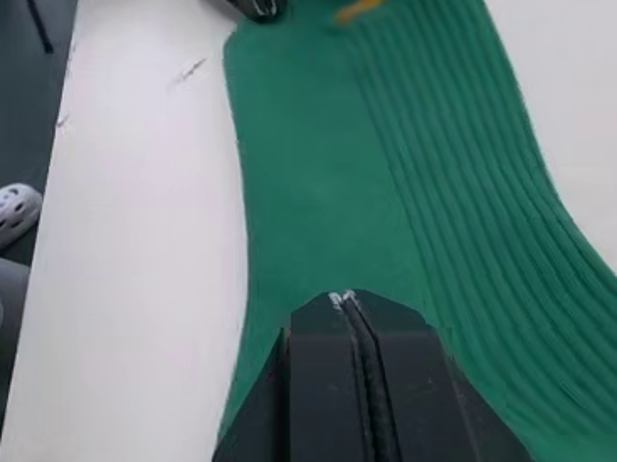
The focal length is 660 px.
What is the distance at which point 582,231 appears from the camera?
16.1cm

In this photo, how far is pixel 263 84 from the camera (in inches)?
7.76

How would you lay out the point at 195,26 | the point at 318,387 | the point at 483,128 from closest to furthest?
the point at 318,387 < the point at 483,128 < the point at 195,26

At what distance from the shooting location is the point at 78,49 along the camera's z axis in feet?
0.74

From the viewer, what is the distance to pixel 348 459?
0.06 meters

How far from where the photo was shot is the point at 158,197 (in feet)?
0.59

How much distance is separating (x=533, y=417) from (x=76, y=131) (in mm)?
150

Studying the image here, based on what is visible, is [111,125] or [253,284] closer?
[253,284]

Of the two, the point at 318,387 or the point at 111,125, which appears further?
the point at 111,125

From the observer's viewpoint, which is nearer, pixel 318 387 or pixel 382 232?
pixel 318 387

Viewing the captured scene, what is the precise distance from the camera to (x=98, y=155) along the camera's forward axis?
7.53 inches

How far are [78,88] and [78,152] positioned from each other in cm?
3.0

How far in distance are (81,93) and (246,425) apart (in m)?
0.17

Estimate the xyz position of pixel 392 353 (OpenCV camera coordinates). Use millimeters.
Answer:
(9, 14, 73)

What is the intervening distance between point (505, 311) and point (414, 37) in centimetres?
9.5

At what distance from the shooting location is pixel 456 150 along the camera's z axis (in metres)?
0.17

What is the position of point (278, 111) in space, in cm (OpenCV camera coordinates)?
(-0.9, -3.4, 19.0)

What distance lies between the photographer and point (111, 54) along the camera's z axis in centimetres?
22.0

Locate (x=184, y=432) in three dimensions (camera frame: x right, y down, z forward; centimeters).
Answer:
(-2.7, 4.3, 13.8)

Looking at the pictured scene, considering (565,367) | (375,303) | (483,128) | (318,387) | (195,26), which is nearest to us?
(318,387)

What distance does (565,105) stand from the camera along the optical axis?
188 mm

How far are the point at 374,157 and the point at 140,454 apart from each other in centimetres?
9.4

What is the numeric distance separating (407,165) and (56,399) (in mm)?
103
